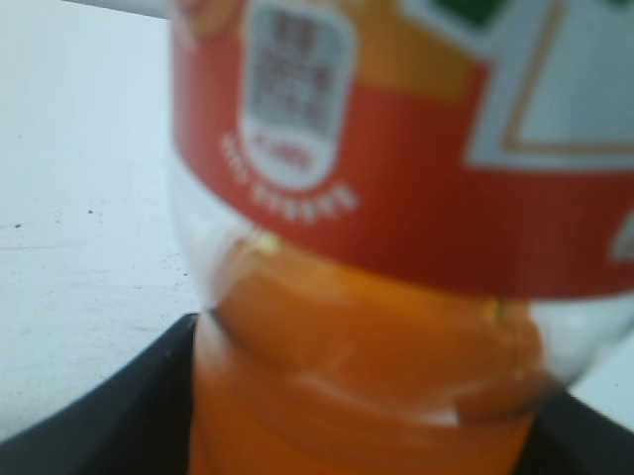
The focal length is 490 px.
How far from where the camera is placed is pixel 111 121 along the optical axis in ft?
0.978

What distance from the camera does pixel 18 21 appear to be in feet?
1.401

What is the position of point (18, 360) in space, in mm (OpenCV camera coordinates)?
(-90, 42, 148)

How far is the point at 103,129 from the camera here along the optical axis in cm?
28.8

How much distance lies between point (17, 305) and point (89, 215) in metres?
0.059

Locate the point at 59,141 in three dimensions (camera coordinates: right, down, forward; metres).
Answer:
(-0.140, -0.044, 0.268)

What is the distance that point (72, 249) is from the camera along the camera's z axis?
0.639 ft

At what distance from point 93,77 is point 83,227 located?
0.620 feet

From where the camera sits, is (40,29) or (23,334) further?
(40,29)

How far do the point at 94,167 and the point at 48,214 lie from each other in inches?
1.79

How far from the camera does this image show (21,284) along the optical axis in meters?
0.175

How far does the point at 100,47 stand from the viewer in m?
0.410

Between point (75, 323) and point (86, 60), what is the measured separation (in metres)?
0.283

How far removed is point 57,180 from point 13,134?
5.7 cm

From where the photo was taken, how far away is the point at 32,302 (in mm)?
169

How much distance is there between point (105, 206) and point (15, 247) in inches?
1.68

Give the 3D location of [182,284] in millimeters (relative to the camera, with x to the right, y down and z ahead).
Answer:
(-52, 25, 189)

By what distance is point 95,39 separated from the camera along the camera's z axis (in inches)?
16.70

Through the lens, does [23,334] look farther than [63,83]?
No

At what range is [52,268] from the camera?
18.4 cm
